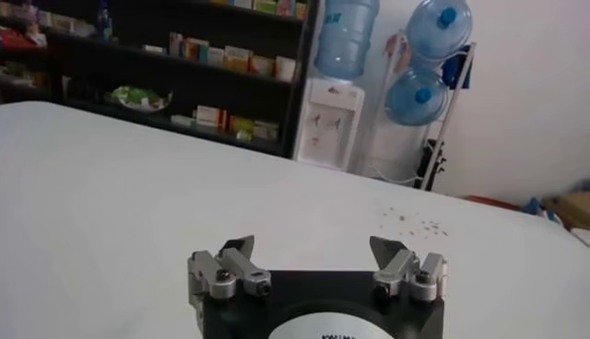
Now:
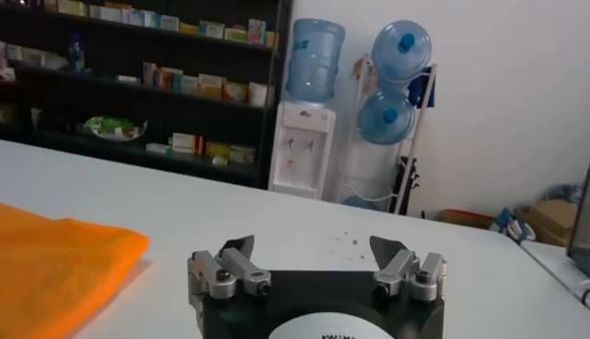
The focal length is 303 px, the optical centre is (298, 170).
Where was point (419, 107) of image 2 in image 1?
[453, 88]
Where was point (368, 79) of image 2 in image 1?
[400, 57]
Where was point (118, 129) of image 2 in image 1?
[144, 99]
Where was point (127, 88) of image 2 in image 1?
[153, 58]
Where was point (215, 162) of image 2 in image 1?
[239, 137]
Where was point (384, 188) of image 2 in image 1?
[409, 171]
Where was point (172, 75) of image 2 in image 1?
[199, 46]
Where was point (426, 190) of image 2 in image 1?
[451, 175]
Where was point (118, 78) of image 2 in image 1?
[145, 48]
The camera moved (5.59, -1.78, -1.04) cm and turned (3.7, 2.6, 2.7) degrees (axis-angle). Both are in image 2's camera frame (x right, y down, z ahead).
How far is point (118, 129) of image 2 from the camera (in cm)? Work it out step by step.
In image 1: (144, 99)
Lens distortion: small
Without the rotation = (144, 99) rotated by (-3.7, -2.6, -2.7) degrees = (126, 126)
Disparity in x = 126 - 118 = 8 px, too small to triangulate
Estimated depth ≈ 176.0 cm
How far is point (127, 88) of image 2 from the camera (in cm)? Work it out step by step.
In image 1: (153, 58)
Lens distortion: small
Without the rotation = (153, 58) rotated by (-3.7, -2.6, -2.7) degrees = (134, 85)
Disparity in x = 134 - 127 = 7 px, too small to triangulate
Estimated depth ≈ 194.9 cm
